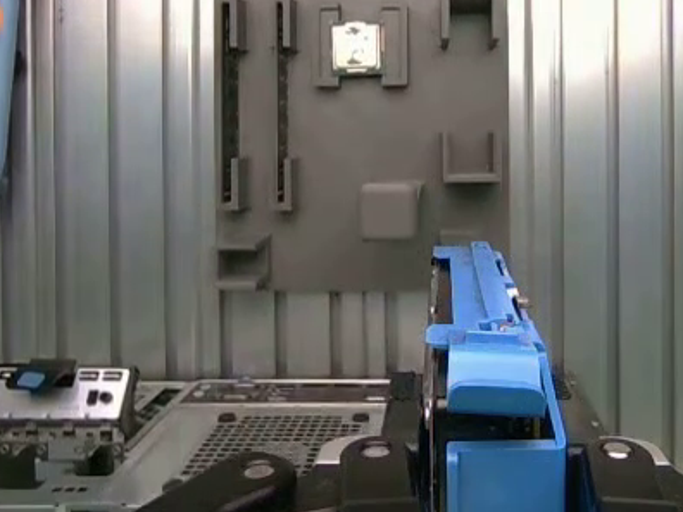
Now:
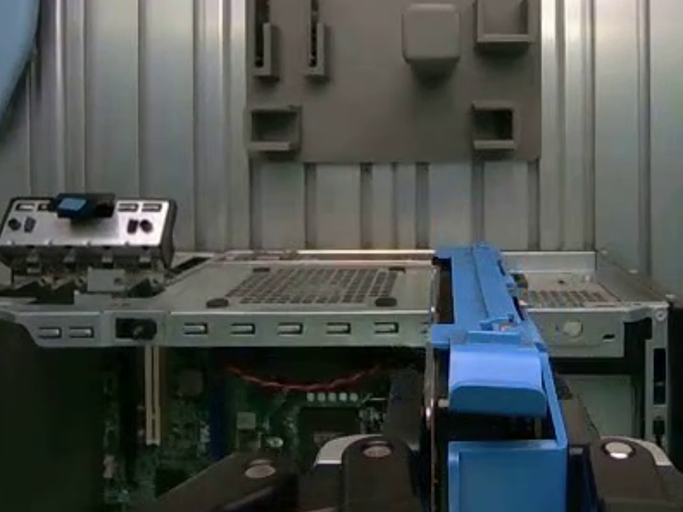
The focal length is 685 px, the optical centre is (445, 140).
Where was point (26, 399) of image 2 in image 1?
out of view
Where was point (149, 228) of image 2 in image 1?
[108, 399]
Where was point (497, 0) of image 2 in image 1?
[465, 128]
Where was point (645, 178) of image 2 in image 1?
[614, 303]
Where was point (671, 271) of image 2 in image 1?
[640, 396]
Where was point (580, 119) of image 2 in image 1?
[549, 245]
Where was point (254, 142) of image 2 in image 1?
[221, 279]
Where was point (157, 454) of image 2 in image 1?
out of view
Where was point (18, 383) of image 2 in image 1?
out of view
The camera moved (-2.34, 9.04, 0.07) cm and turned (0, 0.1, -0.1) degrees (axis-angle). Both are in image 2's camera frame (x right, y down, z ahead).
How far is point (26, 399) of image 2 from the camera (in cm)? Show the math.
Same point in image 1: out of view, so can't triangulate
Estimated depth: about 35.8 cm
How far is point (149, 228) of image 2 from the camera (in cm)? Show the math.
Same point in image 1: (108, 399)
Lens distortion: small
Corrected for the turn = (108, 399) rotated by (0, -0.1, 0.1) degrees = (106, 399)
Shift in y = 399 - 228 = 171 px
Pixels from centre = 399 - 140 = 259 px
Depth = (focal length * move down - pixels from centre * move ahead) / shift = (685 * 9.04 - 259 * 0.07) / 171 = (6192.4 - 18.13) / 171 = 6174.27 / 171 = 36.1 cm
